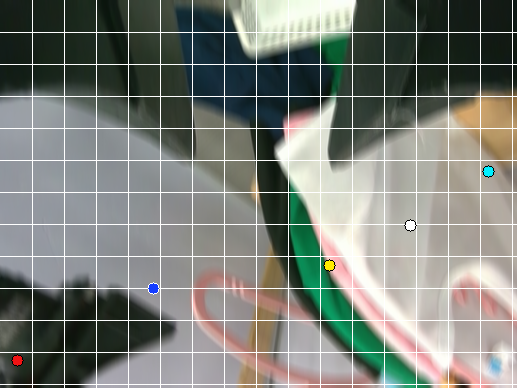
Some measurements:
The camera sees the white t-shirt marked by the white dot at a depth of 32.2 centimeters.
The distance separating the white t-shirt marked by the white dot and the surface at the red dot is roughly 35.6 centimeters.
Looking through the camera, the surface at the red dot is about 22.9 centimeters away.
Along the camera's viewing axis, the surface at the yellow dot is 29.0 centimeters out.
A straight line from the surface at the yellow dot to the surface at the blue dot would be 50.3 centimeters long.
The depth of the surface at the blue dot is 67.6 centimeters.
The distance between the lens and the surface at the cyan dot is 52.9 centimeters.
